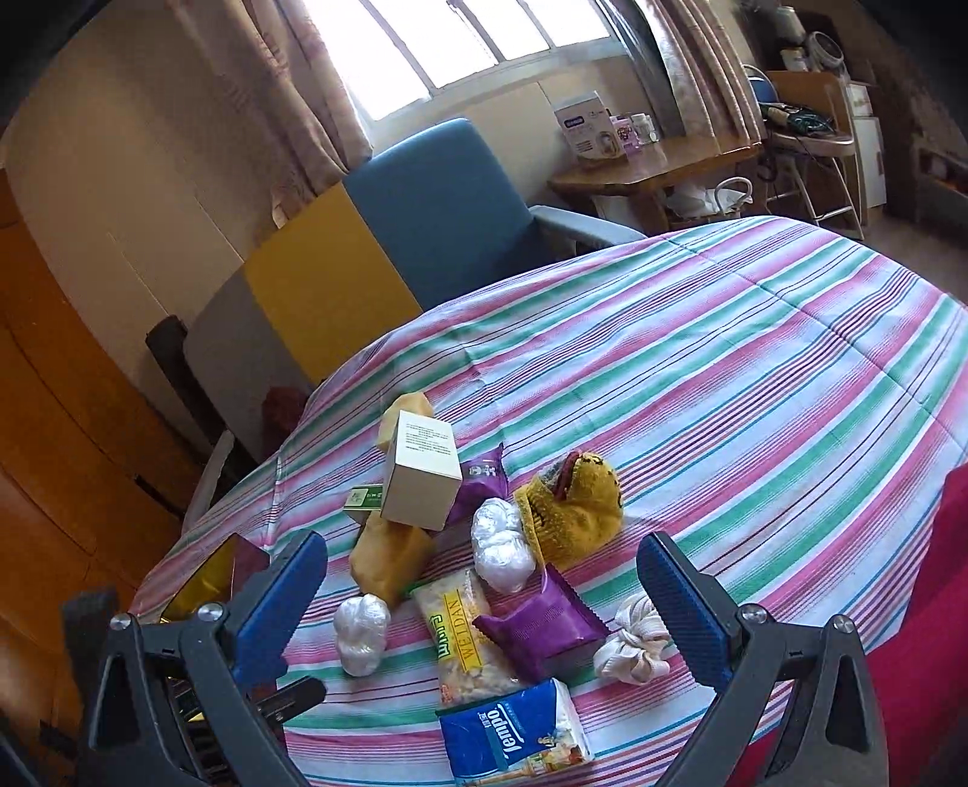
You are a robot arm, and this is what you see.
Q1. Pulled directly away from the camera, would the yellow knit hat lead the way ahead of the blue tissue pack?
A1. yes

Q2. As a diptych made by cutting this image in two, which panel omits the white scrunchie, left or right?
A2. left

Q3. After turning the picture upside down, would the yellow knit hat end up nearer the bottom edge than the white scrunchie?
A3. yes

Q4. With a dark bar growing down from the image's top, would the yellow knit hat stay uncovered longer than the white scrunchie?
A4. no

